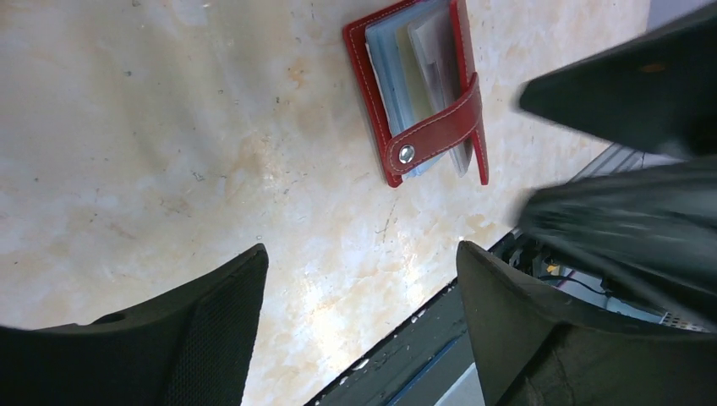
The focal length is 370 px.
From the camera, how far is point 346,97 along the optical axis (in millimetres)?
210

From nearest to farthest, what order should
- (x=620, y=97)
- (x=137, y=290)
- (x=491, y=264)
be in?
(x=491, y=264) → (x=620, y=97) → (x=137, y=290)

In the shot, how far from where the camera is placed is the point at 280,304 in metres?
0.218

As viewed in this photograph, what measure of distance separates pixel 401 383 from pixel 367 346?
2.69 inches

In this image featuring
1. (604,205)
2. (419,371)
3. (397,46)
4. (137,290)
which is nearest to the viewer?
(604,205)

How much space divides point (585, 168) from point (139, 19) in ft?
1.610

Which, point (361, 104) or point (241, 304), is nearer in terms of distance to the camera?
point (241, 304)

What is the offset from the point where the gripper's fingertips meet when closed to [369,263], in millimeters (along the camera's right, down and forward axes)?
(4, 23, 110)

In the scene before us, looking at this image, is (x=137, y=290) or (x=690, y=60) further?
(x=137, y=290)

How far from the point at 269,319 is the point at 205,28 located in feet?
0.514

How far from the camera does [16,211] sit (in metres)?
0.132

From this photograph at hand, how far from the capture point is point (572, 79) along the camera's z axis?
142 millimetres

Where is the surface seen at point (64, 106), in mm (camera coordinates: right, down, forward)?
(-111, -36, 133)

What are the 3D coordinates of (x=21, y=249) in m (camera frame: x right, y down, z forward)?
(-0.129, 0.018, 0.136)

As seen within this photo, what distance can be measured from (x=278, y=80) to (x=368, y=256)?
13.1 cm

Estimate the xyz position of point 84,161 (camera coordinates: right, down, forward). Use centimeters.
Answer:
(-10.9, -1.6, 14.1)

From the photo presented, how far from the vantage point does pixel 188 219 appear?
0.564 feet

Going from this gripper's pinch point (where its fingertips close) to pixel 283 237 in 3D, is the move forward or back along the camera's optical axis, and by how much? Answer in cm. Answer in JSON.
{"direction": "forward", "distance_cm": 5.9}

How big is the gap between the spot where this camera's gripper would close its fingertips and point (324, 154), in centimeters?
8.1

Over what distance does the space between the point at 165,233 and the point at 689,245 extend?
7.50 inches

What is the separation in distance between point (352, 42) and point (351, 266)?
5.45 inches

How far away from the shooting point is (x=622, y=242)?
3.94 inches

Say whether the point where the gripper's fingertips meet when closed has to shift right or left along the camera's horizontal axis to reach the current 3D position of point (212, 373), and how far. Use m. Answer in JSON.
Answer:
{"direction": "left", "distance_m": 0.038}

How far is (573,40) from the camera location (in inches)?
14.22

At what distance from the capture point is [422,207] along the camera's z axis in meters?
0.279

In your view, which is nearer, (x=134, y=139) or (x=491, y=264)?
(x=491, y=264)

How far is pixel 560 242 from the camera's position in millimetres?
107
